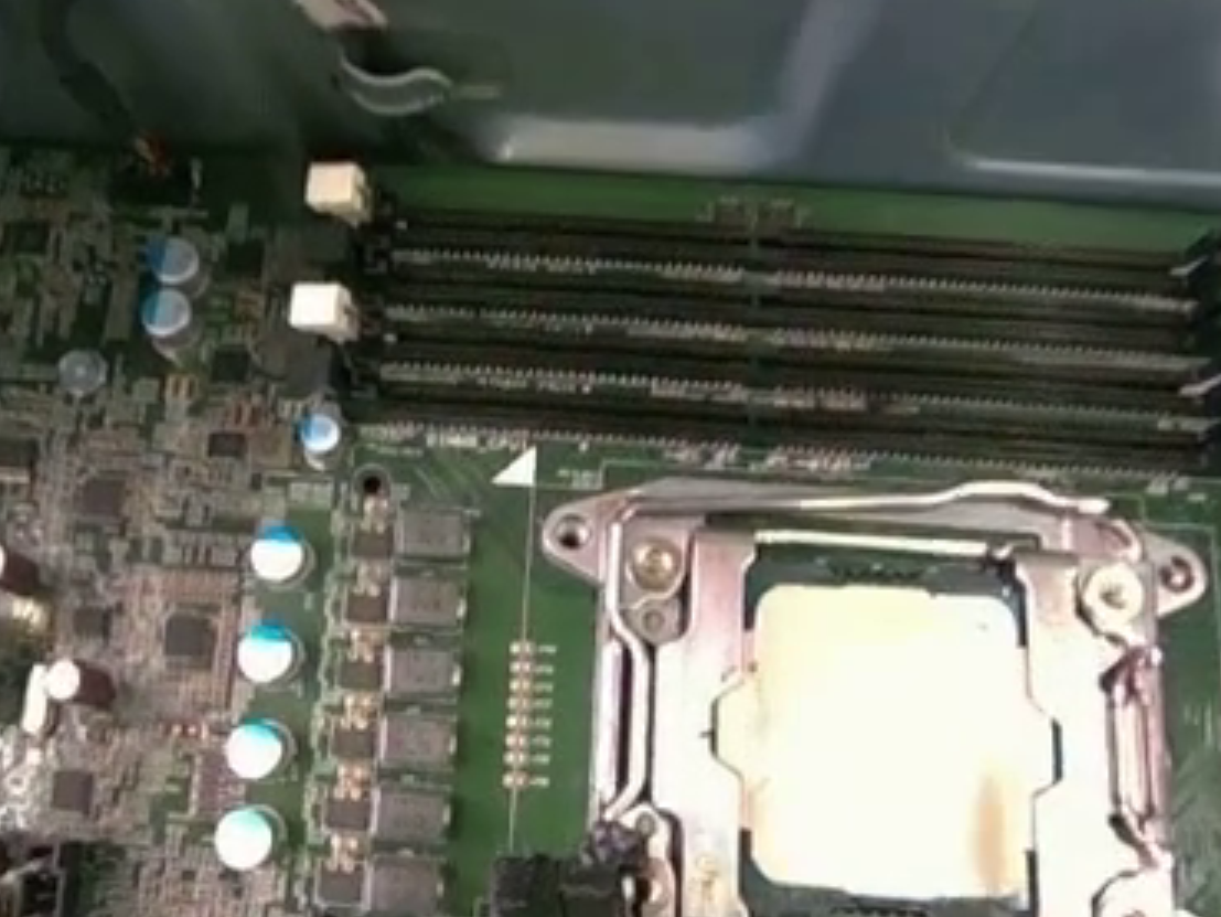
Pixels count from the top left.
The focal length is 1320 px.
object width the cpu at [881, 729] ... 5cm.
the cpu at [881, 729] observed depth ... 19cm.
